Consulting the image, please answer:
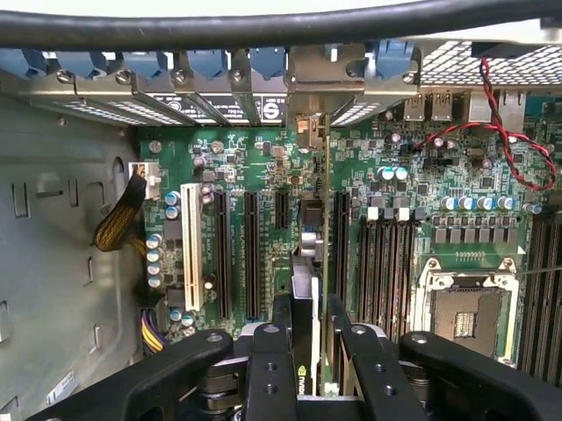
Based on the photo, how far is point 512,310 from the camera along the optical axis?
0.827 feet

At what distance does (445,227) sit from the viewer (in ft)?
0.794

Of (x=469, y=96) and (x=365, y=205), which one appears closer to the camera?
(x=469, y=96)

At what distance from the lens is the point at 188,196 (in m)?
0.224

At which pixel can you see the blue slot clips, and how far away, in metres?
(206, 61), 0.110 metres

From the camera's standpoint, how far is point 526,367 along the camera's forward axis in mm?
258

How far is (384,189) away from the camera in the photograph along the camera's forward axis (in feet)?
0.783

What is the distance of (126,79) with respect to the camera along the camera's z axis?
0.396 ft

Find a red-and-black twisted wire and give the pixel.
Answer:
[500,132]

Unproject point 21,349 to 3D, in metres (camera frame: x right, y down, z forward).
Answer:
(-0.102, 0.053, 0.134)

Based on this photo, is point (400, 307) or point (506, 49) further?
point (400, 307)

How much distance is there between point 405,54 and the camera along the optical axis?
0.357 ft

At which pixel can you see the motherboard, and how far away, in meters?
[263,175], 0.236 meters

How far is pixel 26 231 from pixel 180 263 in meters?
0.113

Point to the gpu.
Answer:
(307,232)

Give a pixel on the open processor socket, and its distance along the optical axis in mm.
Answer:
(470,307), 250 mm

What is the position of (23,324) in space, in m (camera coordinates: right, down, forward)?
(-0.102, 0.044, 0.135)

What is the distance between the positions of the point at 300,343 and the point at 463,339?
17.6 centimetres

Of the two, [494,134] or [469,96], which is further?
[494,134]

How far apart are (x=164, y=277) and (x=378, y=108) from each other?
0.179 meters

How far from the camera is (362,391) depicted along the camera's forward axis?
0.077 meters

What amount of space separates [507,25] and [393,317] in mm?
207
